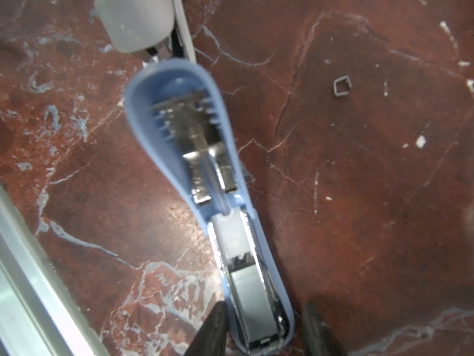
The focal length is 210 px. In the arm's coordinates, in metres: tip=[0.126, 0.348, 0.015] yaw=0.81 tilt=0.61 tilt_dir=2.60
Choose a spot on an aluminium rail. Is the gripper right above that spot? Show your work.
Aluminium rail: at (17, 261)
Spot straight below the gripper: (259, 311)
Error right in the image: about -0.137 m
Error up in the image: about 0.018 m
Image right, in the arm's axes = (cos(yaw), sin(yaw)) = (cos(0.81), sin(0.81)) = (0.689, 0.724)
Image up, in the arm's axes = (-sin(yaw), cos(yaw)) = (-0.724, 0.689)
Move = error right * image right + error up * image up = -0.137 * (0.689, 0.724) + 0.018 * (-0.724, 0.689) = (-0.107, -0.087) m
Goal = tip + move = (0.126, 0.348) + (-0.107, -0.087) = (0.019, 0.261) m
Length of the move = sqrt((-0.107)^2 + (-0.087)^2) = 0.138 m
Lined up (within 0.02 m)? 0.138 >= 0.02, so no
